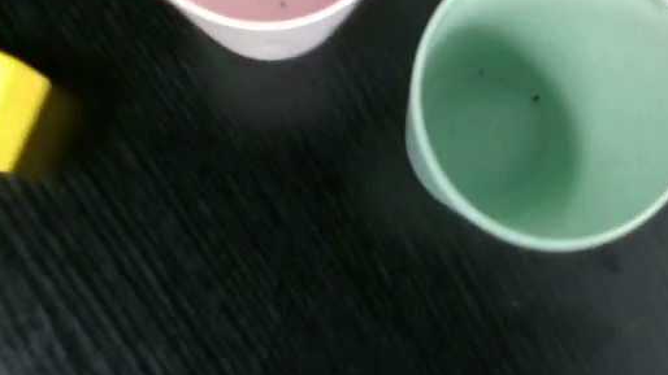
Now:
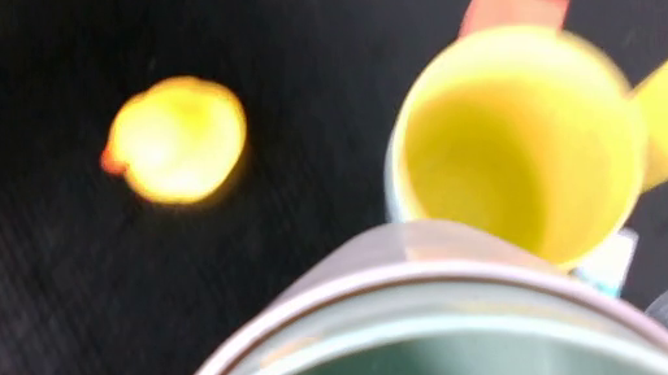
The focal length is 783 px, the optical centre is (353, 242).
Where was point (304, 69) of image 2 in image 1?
out of view
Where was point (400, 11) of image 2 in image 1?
out of view
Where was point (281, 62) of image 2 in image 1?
out of view
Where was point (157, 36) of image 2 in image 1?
out of view
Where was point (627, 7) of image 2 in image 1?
out of view
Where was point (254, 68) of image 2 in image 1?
out of view
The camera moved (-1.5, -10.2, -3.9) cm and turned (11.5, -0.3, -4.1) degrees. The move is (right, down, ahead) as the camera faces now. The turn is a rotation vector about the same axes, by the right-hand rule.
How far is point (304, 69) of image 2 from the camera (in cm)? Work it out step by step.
Match in image 1: out of view, so can't triangulate
Depth by eye ≈ 35.6 cm
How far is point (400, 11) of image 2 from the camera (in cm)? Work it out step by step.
Match in image 1: out of view, so can't triangulate
Depth by eye ≈ 36.6 cm
